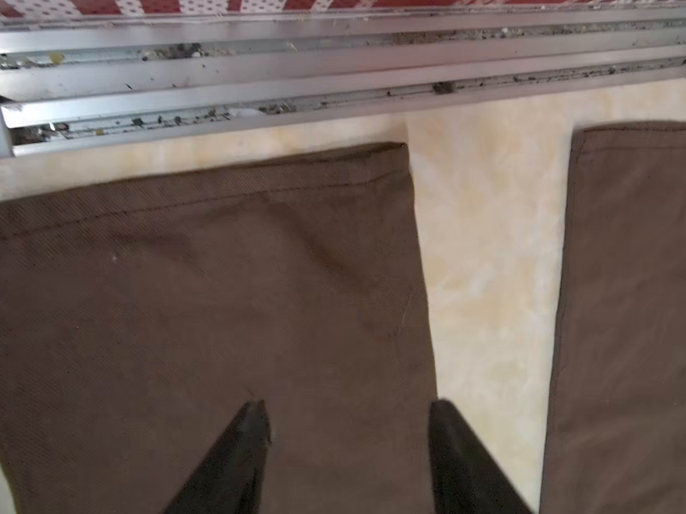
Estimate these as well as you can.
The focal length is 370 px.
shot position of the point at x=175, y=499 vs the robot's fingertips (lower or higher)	lower
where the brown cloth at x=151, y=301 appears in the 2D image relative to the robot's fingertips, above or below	above
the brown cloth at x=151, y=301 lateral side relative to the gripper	left
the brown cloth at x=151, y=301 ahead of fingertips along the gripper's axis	8.3 cm
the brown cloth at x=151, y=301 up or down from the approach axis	down
